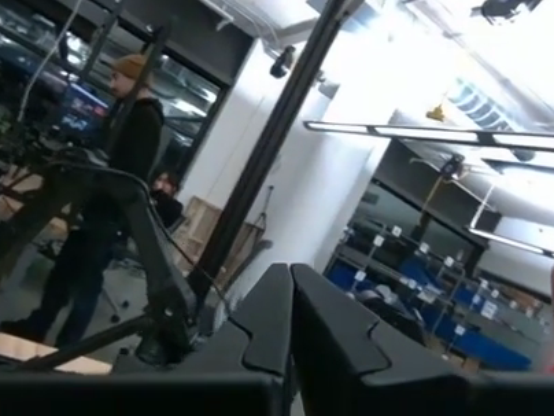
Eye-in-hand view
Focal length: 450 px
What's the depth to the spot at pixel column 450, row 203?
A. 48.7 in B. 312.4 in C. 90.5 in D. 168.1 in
D. 168.1 in

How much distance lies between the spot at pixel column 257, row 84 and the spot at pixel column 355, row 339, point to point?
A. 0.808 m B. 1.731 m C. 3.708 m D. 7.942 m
C. 3.708 m

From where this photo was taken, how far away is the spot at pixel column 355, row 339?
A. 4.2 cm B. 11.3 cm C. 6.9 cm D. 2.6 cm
C. 6.9 cm

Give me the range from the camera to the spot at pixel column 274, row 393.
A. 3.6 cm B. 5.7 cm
A. 3.6 cm

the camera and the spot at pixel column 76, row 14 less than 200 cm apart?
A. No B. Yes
A. No

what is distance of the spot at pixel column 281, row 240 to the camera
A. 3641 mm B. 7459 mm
A. 3641 mm

